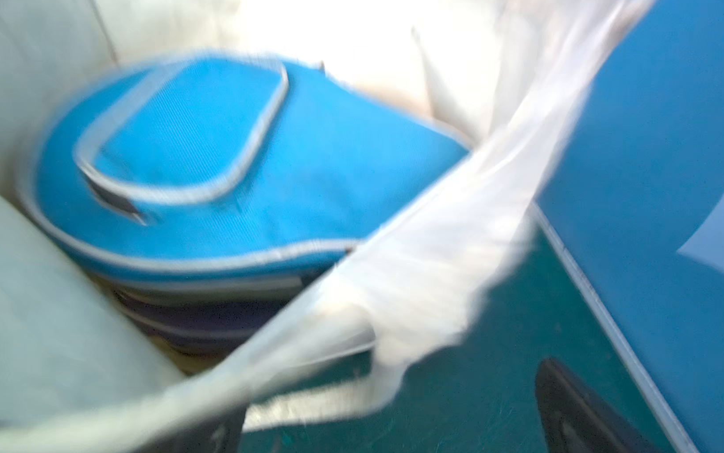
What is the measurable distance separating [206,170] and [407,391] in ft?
0.79

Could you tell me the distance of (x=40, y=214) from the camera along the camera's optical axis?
0.573ft

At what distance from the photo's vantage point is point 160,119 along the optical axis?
0.638 ft

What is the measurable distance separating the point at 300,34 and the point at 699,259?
0.39 metres

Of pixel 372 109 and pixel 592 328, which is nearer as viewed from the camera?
pixel 372 109

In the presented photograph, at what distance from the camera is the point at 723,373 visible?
23.4 cm

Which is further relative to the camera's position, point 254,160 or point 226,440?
point 254,160

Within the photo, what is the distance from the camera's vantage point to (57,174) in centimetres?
18.5

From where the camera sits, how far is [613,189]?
309 mm

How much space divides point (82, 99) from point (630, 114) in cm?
47.2

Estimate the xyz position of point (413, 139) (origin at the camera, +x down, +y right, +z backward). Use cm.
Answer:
(-6.0, 3.9, -21.6)

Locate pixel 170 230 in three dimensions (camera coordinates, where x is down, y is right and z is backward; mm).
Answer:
(2, -103, -168)

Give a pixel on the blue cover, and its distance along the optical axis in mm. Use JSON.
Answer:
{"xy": [325, 168], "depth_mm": 193}

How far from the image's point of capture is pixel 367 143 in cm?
20.8

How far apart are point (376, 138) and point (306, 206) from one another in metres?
0.07

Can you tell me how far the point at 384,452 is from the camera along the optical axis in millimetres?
251

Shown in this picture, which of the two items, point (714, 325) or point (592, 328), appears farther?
point (592, 328)

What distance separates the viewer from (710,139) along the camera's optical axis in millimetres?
220
